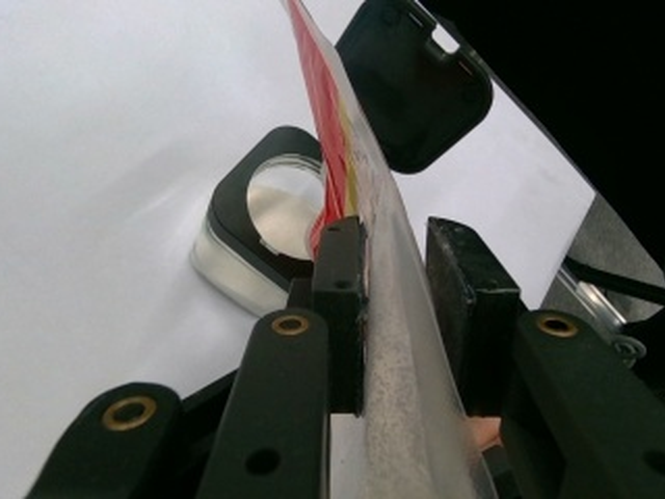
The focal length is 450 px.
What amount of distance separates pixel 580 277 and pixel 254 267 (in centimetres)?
139.4

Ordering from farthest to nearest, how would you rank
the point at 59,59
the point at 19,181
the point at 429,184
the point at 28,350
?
the point at 429,184, the point at 59,59, the point at 19,181, the point at 28,350

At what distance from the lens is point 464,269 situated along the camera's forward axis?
0.086 meters

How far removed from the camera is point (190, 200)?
0.288 m

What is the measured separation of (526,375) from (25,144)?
0.950 ft

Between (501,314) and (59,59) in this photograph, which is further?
(59,59)

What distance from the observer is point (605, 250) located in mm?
1391

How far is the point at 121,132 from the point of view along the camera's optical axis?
283 millimetres

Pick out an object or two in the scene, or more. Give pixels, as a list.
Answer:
- container [264,221]
- bag [397,344]

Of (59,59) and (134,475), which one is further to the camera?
(59,59)

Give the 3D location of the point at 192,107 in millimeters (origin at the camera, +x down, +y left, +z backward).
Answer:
(-96, 94, -308)

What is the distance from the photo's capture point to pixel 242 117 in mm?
321

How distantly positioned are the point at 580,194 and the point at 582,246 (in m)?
1.121

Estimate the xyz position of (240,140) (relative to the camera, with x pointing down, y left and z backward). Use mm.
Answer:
(-75, 64, -315)

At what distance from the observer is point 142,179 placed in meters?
0.280

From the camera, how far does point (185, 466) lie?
0.062m

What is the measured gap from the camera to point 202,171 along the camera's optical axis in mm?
297

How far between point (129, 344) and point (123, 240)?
60 mm
